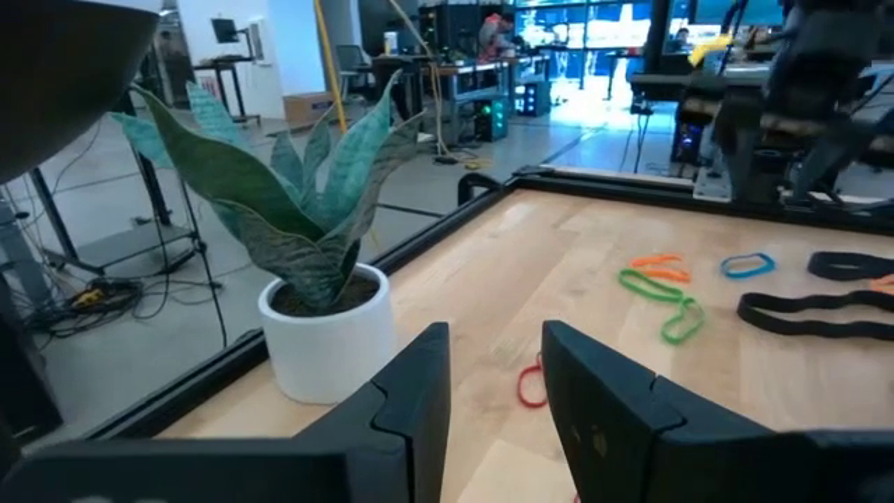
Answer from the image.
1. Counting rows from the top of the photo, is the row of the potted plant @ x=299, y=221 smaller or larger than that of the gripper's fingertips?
The row number is smaller for the potted plant @ x=299, y=221.
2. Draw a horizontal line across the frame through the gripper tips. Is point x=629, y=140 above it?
Yes.
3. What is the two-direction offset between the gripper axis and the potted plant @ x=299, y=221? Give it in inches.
Shift 4.2 in left and 0.8 in down.
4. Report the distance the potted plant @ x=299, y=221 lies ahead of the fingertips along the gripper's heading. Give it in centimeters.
17.7 cm forward.
